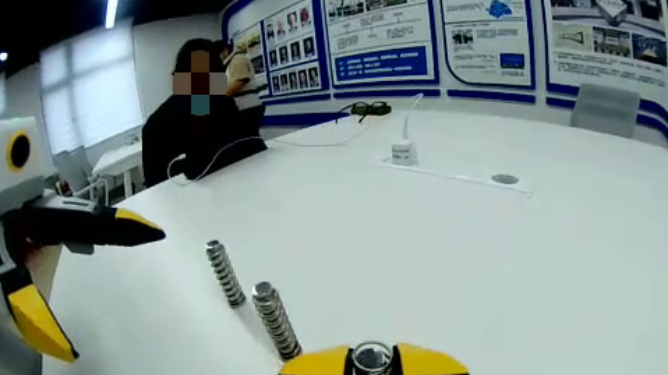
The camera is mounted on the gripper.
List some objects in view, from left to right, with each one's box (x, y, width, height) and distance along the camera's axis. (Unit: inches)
- black eyeglasses: [336, 102, 56, 21], 41.3 in
- grey chair: [570, 84, 70, 54], 46.2 in

